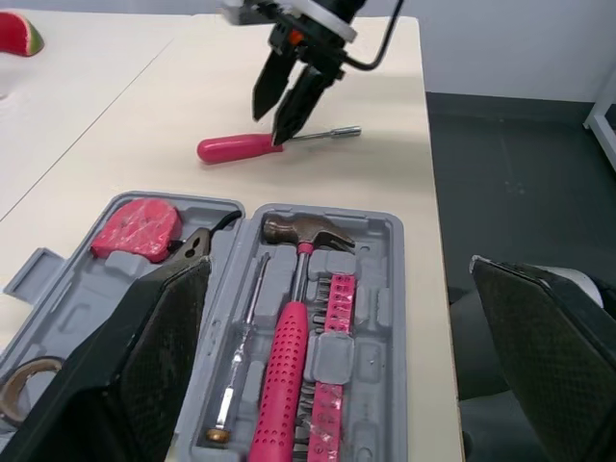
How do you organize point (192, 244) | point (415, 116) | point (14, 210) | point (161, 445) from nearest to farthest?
point (161, 445) → point (192, 244) → point (14, 210) → point (415, 116)

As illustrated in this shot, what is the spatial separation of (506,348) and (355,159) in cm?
30.6

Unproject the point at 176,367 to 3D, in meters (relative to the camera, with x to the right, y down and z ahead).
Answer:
(-0.027, 0.027, 0.074)

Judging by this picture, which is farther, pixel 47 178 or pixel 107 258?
pixel 47 178

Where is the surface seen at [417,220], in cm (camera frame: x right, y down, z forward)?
(8.9, -0.8, 31.9)

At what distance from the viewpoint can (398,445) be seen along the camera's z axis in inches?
7.70

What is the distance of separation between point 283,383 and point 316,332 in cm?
4.0

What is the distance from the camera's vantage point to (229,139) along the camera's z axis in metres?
0.37

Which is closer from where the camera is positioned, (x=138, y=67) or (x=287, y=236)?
(x=287, y=236)

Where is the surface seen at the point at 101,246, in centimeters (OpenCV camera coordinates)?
(-16.2, 1.3, 28.8)

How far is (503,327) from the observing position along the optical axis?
3.41 inches

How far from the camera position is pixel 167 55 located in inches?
21.61

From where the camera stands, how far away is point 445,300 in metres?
0.27

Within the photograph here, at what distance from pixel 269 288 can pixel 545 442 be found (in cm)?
20.6

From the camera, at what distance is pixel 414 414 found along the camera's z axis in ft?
0.72

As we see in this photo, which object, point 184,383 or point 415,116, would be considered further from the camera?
point 415,116

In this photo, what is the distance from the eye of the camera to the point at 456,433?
213 mm

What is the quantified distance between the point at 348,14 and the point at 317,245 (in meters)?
0.18

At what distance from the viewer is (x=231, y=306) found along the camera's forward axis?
0.25m

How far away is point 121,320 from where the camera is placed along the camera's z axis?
6.5 cm

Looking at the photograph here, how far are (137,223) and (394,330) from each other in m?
0.21

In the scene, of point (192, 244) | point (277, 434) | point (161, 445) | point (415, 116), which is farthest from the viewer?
point (415, 116)

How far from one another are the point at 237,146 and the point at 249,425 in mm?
252
